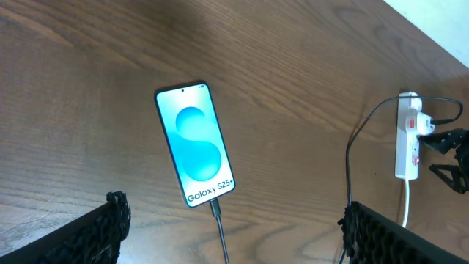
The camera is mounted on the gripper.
The forward distance from the fingertips along the tool axis to the phone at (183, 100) is 22.7 centimetres.
The phone is positioned to the gripper's left.
